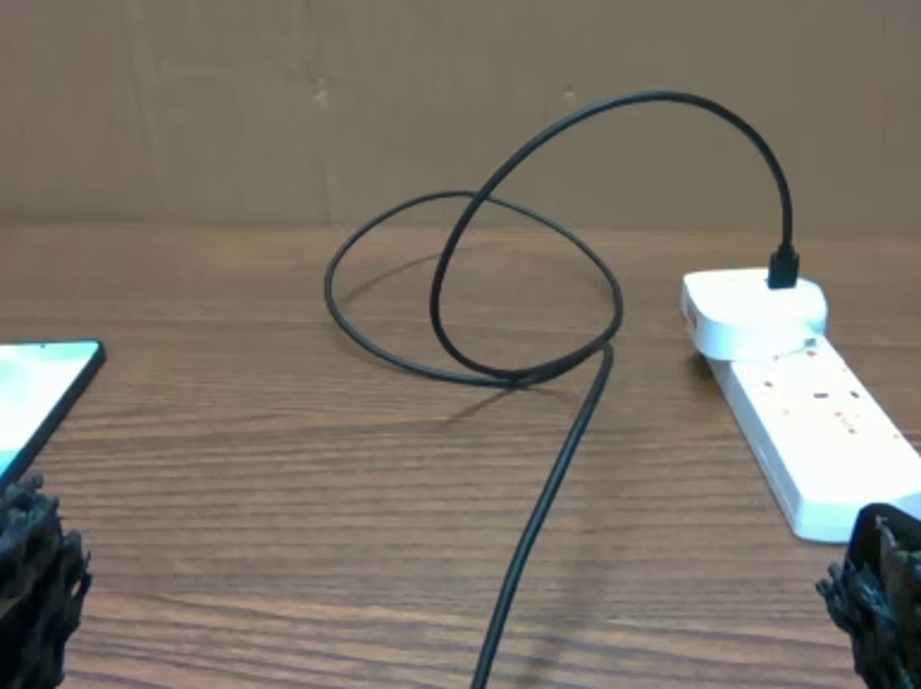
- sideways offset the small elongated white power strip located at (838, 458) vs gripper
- right: 0.159 m
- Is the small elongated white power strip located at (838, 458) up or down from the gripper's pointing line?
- down
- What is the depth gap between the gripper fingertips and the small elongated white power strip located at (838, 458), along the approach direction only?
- 0.200 m
